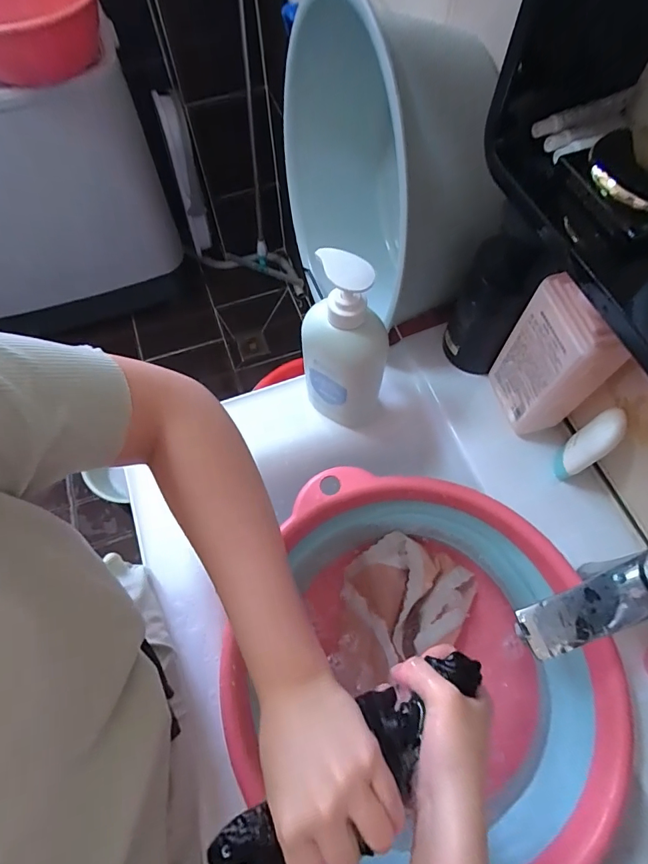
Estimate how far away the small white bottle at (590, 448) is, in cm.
45.2
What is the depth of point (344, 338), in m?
0.43
